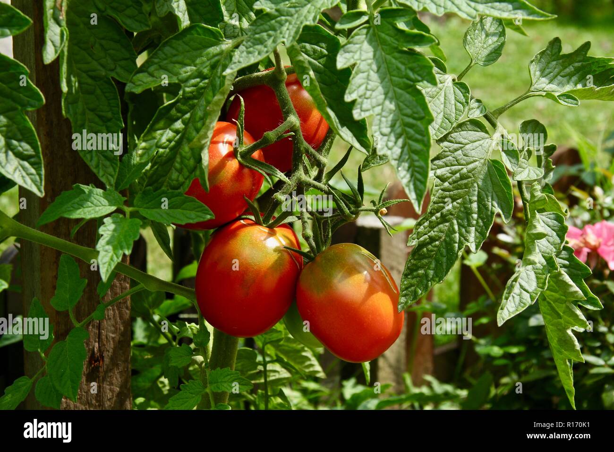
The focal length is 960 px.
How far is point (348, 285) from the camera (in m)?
0.540
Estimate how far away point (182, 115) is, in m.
0.508
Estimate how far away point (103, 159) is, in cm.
50.9
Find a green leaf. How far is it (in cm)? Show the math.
Pixel: (392, 93)
Opposite edges: (379, 10), (418, 209)
Apparent span = sqrt((418 - 379)**2 + (209 - 10)**2) = 203 px
Physical span ~ 10.0 cm
Depth = focal length * physical span / apparent span = 960 * 10.0 / 203 = 47.3 cm
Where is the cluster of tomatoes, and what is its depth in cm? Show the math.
Pixel: (266, 259)
Opposite edges: (220, 124), (345, 360)
Apparent span = sqrt((345 - 220)**2 + (360 - 124)**2) = 267 px
Physical span ~ 15.1 cm
Depth = focal length * physical span / apparent span = 960 * 15.1 / 267 = 54.3 cm
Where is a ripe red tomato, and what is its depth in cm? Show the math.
Pixel: (349, 302)
Opposite edges: (323, 251), (378, 355)
Apparent span = sqrt((378 - 323)**2 + (355 - 251)**2) = 118 px
Physical span ~ 6.6 cm
Depth = focal length * physical span / apparent span = 960 * 6.6 / 118 = 53.7 cm
